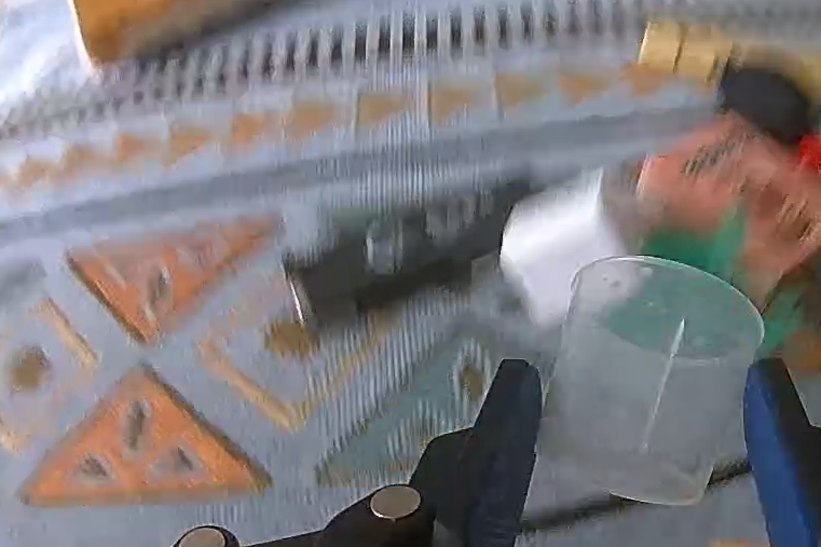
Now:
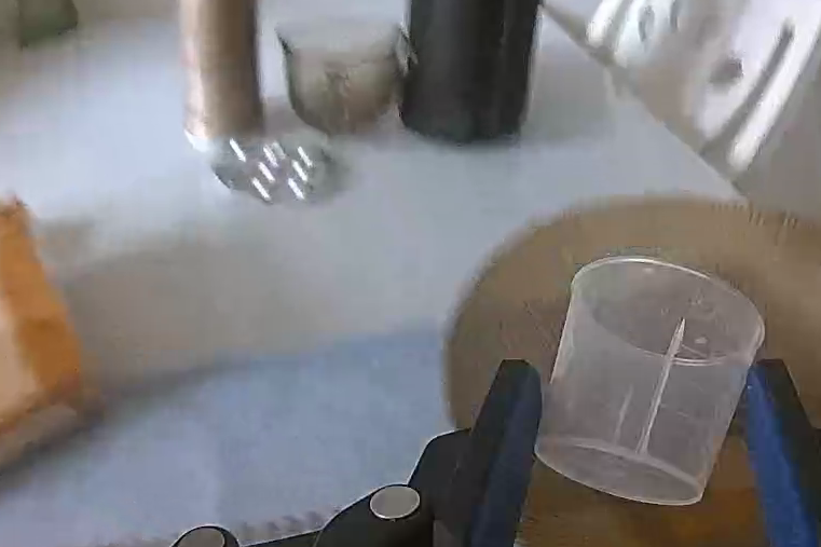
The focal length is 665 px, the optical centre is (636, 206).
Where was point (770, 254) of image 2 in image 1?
out of view
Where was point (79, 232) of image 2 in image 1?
out of view
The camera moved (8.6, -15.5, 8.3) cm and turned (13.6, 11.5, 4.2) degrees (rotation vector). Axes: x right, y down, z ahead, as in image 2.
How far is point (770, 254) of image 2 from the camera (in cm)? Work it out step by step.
Match in image 1: out of view, so can't triangulate
Depth ≈ 38.0 cm
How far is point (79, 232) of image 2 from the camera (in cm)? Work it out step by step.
Match in image 1: out of view, so can't triangulate
Depth ≈ 33.2 cm
